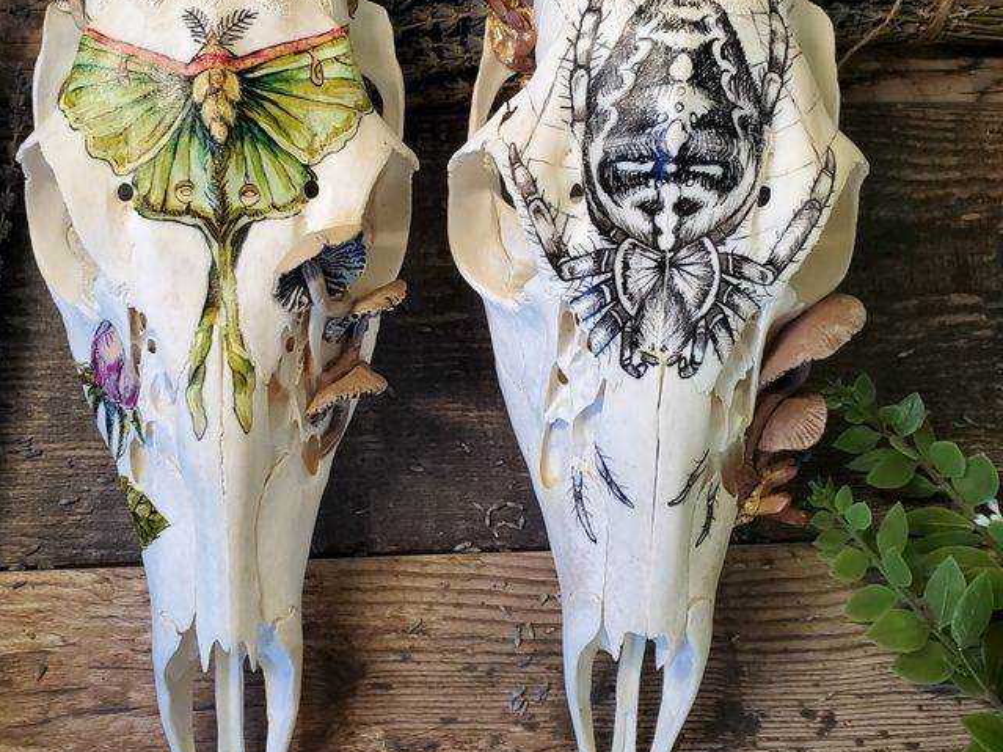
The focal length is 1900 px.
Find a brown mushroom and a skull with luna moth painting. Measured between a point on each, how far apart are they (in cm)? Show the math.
Brown mushroom: pixel (813, 335), depth ≈ 51.3 cm
Skull with luna moth painting: pixel (217, 240), depth ≈ 49.5 cm
Offset across the image ≈ 16.1 cm
Depth offset = 51.3 - 49.5 = 1.8 cm
Total distance = √(offset across the image² + depth offset²) = √(16.1² + 1.8²) = 16.2 cm
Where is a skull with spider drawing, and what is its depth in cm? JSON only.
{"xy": [645, 217], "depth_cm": 49.8}
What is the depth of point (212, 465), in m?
0.495
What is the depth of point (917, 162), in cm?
62.4
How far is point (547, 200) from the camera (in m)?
0.506
